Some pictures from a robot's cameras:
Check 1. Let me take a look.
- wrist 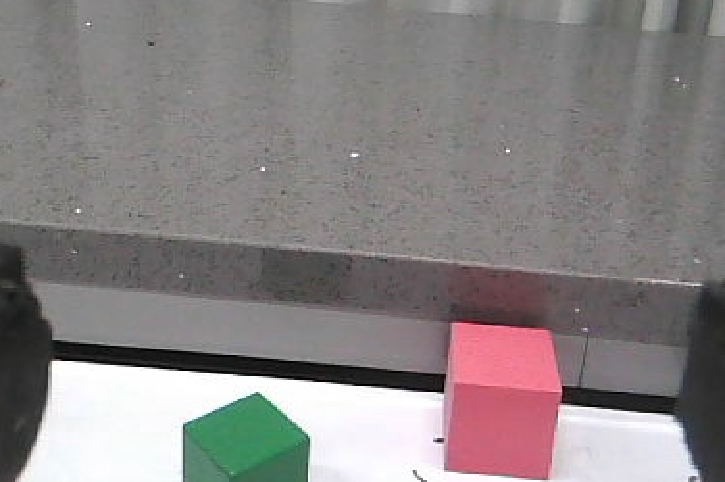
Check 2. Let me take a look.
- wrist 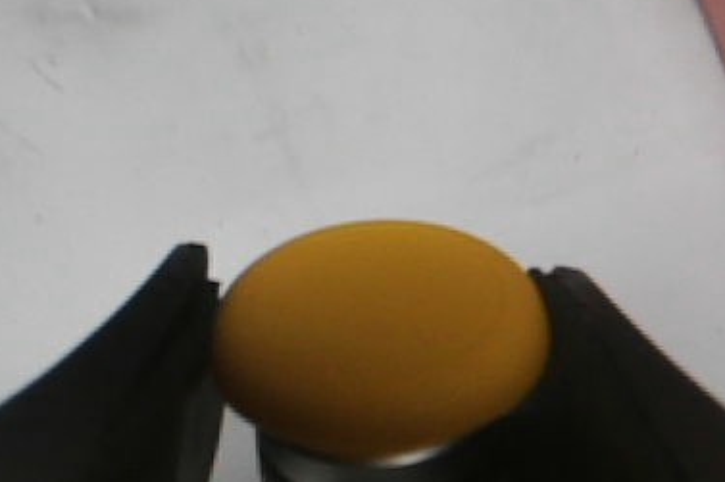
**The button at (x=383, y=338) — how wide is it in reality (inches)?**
Around 1.5 inches.

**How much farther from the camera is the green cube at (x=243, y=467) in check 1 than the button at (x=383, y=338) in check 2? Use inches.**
14.1 inches.

